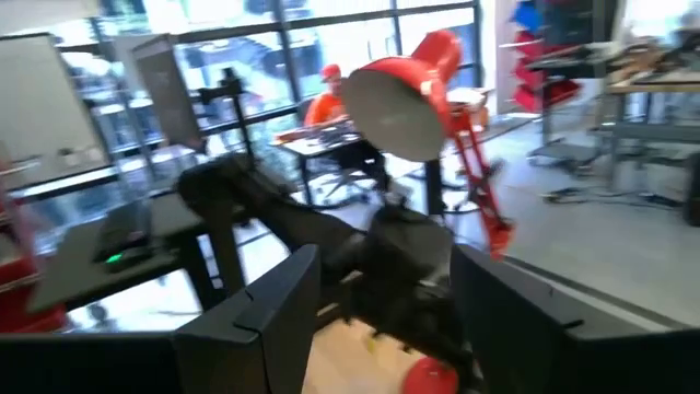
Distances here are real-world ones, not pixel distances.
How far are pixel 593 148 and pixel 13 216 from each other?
180.19 inches

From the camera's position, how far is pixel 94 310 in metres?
2.29

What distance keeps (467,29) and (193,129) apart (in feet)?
16.92

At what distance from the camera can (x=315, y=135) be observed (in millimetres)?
2970

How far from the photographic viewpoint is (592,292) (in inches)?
76.49

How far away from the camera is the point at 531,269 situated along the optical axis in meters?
2.21

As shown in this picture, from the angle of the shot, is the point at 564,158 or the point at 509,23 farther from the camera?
the point at 509,23

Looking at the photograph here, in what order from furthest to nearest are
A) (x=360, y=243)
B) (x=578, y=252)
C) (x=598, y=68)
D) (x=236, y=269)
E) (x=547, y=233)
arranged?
(x=598, y=68) → (x=547, y=233) → (x=578, y=252) → (x=236, y=269) → (x=360, y=243)

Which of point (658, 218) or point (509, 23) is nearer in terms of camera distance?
point (658, 218)

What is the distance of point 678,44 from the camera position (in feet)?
8.43

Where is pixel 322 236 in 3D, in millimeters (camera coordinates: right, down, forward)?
(-38, 43, 388)

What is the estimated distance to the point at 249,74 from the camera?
3.92 meters

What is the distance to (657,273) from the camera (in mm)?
2007

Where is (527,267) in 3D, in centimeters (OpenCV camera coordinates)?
(108.8, 44.6, 224.2)

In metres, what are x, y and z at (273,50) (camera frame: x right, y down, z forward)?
(-0.932, -1.652, 3.982)

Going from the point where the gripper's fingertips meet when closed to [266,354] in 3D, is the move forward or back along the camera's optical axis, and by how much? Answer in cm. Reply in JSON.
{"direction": "back", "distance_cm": 4.8}

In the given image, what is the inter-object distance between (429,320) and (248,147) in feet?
4.68

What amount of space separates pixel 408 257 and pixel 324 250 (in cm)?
10.9

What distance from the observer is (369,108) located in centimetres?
36.7

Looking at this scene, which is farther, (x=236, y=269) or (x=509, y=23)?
(x=509, y=23)

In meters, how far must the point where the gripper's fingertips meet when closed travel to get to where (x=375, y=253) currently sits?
0.21

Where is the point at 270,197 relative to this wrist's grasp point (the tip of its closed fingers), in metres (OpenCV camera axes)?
(-0.114, -0.018, 0.316)

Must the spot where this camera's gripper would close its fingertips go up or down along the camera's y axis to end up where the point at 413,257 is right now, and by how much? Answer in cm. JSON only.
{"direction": "down", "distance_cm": 3.2}

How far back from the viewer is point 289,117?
13.644ft

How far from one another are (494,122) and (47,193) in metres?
5.25

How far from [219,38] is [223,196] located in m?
3.83

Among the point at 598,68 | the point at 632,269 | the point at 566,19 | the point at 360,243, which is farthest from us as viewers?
the point at 566,19
